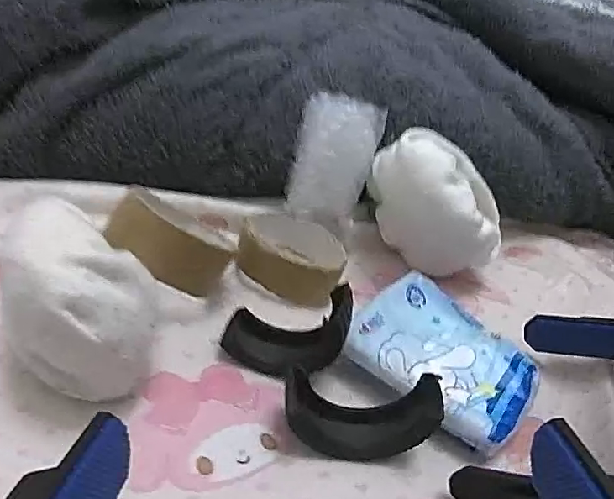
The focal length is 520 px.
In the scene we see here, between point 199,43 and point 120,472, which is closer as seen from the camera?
point 120,472

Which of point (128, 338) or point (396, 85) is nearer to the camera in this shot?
point (128, 338)

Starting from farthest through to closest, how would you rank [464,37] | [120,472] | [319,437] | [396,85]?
[464,37]
[396,85]
[319,437]
[120,472]

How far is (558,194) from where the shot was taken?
11.90 inches

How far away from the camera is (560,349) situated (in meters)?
0.21

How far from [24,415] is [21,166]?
13.3cm

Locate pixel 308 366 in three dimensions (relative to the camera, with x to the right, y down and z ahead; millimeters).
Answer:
(0, 41, 180)

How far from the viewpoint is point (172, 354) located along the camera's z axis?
0.18 metres

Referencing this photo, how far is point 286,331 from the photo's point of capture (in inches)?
7.56

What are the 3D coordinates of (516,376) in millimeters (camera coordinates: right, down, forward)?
(83, 50, 189)

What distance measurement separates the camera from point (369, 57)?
11.19 inches

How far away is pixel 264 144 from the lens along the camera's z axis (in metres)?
0.26

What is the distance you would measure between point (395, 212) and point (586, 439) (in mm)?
136

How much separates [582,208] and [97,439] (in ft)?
1.06

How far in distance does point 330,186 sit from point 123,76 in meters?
0.12

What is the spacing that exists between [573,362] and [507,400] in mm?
69

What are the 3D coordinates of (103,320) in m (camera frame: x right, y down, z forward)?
(-0.056, 0.019, 0.134)

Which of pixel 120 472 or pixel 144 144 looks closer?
pixel 120 472

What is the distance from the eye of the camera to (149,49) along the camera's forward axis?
24.5 centimetres

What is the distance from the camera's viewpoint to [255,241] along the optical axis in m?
0.22

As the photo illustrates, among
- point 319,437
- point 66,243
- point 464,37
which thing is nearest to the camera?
point 66,243

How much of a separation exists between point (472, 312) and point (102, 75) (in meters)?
0.22

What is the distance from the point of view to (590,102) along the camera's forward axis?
32.5cm
